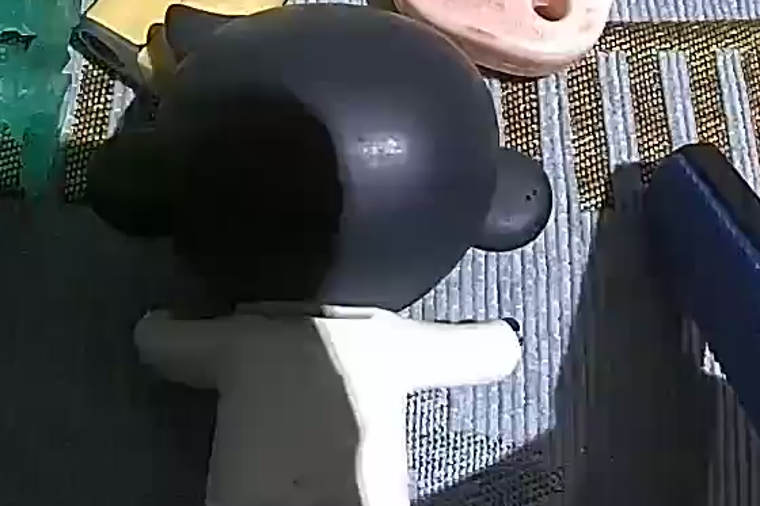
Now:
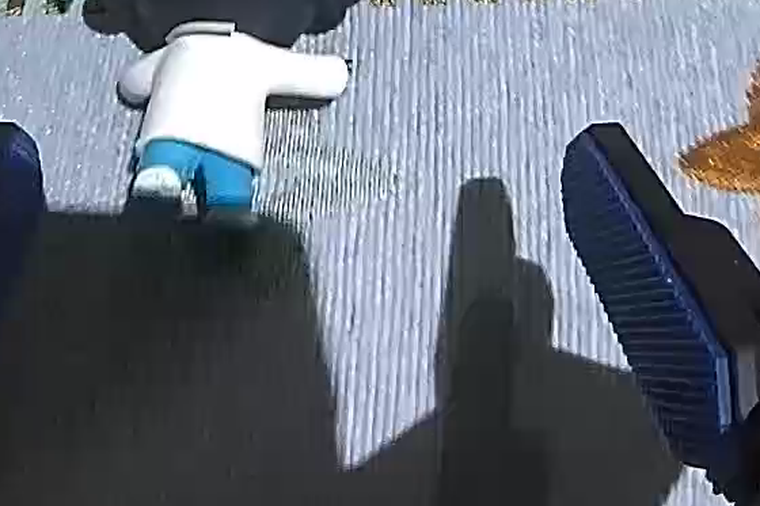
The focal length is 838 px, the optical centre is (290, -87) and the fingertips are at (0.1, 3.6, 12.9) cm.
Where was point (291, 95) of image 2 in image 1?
[436, 389]
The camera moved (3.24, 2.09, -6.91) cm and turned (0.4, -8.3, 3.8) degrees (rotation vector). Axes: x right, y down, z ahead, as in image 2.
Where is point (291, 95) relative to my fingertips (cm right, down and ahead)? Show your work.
Same point in image 1: (436, 389)
Lens distortion: large, but it has little effect on this depth
Without the rotation = (436, 389) rotated by (-0.4, 8.3, -3.8) degrees = (599, 401)
Disparity in x = 599 − 291 = 308 px
Pixels from centre = 599 − 290 = 309 px
Depth = (focal length × move right − pixels from centre × move ahead) / disparity = (838 × 3.24 − 309 × (-6.91)) / 308 = (2715.12 − (-2135.19)) / 308 = 4850.31 / 308 = 15.7 cm
Right of the camera = (x − centre x) × depth / focal length = (291 − 290) × 15.7 / 838 = 0.0 cm
Down from the camera = (y − centre y) × depth / focal length = (95 − (-87)) × 15.7 / 838 = 3.4 cm
Offset = (right, down, depth) − fingertips = (0.0, 3.4, 15.7) − (0.1, 3.6, 12.9) = (-0.1, -0.2, 2.8) cm
Between the fingers? no
